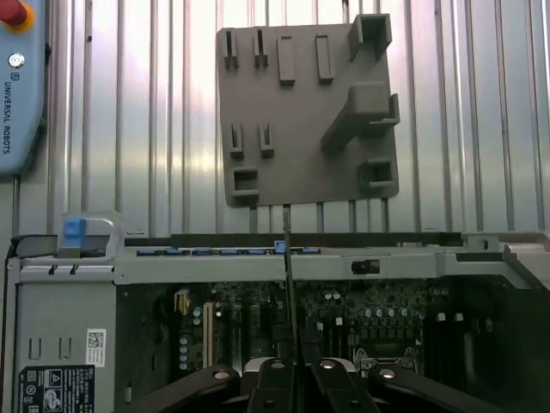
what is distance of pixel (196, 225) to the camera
From the lens, pixel (196, 225) is about 0.399 m away.

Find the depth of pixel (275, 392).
Relative to the camera, pixel (275, 392) sits at a depth of 0.095 m.

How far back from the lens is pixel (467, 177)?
Measured from the camera, pixel (467, 177) is 0.415 m away.

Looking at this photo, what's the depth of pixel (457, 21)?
Pixel (457, 21) sits 0.430 m from the camera.

